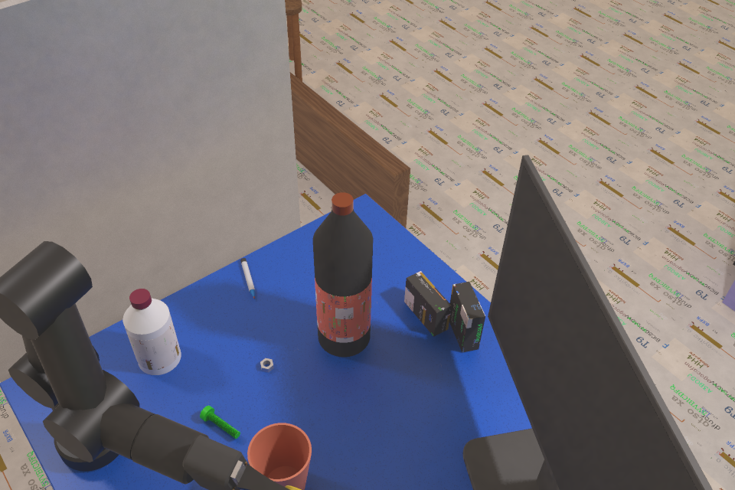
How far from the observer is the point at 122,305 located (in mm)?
1633

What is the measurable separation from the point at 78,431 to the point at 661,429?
0.614 meters

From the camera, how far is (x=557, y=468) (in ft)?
3.075

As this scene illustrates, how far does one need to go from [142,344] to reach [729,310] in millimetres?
1930

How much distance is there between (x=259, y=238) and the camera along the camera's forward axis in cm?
179.6

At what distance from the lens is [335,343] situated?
1.187 m

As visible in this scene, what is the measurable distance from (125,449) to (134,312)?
298 mm

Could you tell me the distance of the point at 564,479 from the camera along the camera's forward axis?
0.919 m

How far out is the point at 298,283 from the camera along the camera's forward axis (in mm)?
1320

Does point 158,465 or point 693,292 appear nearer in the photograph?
point 158,465

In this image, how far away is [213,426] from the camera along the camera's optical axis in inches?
44.08

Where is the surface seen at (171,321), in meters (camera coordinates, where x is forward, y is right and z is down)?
(1.141, -0.304, 0.119)

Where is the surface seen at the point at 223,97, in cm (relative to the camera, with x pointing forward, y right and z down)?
(146.9, -28.7, -29.3)

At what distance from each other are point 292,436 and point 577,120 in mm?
2351

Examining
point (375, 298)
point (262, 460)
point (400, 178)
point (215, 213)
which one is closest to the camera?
point (262, 460)

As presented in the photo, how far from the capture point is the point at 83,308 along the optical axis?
1.565 m

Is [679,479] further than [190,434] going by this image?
No
